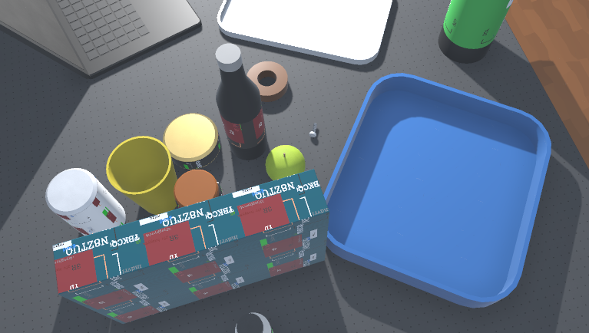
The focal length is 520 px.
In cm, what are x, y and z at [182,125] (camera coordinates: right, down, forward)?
(-17.3, -6.4, 80.8)

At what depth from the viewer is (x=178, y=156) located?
30.91 inches

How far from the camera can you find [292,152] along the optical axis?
0.763m

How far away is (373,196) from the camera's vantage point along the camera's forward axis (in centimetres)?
78.4

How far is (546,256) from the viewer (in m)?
0.740

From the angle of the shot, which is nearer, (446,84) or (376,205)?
(376,205)

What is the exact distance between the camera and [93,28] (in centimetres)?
92.1

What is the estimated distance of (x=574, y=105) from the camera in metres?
1.711

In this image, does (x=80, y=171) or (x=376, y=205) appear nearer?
(x=80, y=171)

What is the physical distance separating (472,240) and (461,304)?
9.6 cm

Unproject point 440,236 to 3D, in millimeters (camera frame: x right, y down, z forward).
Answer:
(213, 103, 754)

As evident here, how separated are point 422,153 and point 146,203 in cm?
42.2

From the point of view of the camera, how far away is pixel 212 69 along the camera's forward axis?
2.932 ft

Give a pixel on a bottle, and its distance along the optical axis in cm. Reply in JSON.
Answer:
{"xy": [239, 106], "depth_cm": 68.3}

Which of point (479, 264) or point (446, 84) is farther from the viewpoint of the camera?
point (446, 84)

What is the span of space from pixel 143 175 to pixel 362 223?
1.090 ft

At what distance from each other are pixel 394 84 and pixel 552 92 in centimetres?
114.0

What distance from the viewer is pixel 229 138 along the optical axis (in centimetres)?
77.4

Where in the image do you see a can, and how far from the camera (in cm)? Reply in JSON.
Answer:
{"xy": [192, 140], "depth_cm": 79.6}

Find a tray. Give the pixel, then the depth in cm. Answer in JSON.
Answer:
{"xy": [438, 189], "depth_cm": 78.5}
